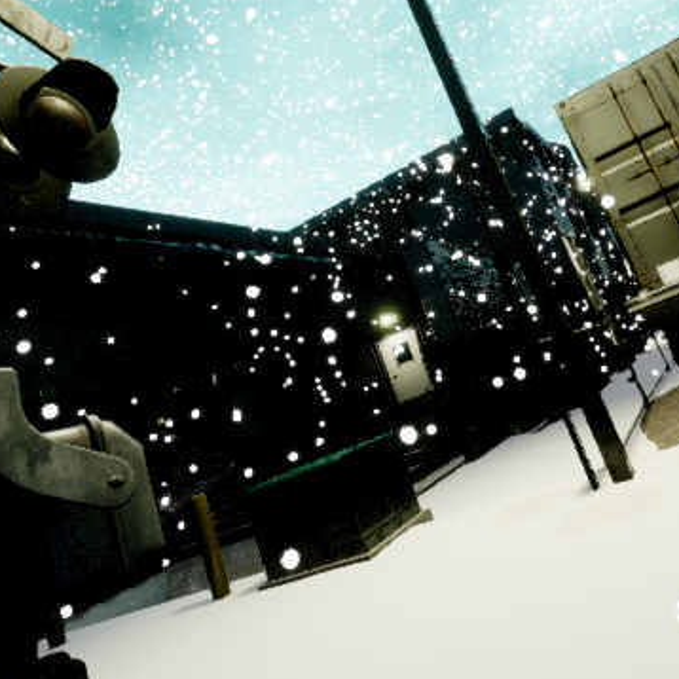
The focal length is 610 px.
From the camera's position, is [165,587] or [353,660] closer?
[353,660]

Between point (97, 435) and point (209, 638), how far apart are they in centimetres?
365

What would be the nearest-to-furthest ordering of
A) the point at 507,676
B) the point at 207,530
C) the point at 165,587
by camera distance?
1. the point at 507,676
2. the point at 207,530
3. the point at 165,587

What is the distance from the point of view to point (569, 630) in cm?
300

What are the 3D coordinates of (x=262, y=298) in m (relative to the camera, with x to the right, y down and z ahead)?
(-3.04, -1.89, 26.01)

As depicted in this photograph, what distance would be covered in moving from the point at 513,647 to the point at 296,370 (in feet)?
70.7

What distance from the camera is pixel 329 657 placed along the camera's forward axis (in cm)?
413

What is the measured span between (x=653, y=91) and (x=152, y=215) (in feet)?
60.6

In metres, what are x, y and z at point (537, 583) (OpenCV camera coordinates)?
(1.21, 1.42, 3.77)

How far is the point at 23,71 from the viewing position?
11.6 ft

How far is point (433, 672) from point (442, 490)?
23.5ft

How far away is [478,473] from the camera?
10501 mm

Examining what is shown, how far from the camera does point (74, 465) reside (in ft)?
9.66

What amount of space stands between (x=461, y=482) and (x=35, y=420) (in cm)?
1225

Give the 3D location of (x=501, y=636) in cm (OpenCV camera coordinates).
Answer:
(85, 147, 328)

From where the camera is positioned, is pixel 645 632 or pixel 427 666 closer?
pixel 645 632

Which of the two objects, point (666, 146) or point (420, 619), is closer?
point (420, 619)

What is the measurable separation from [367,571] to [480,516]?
48.2 inches

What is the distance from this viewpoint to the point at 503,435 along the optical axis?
14111 mm

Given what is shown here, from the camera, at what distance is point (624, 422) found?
31.0 feet

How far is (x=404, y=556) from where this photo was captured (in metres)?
5.94

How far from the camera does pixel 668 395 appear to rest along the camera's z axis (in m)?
9.65

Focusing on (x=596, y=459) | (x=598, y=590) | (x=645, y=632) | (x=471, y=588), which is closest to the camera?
(x=645, y=632)
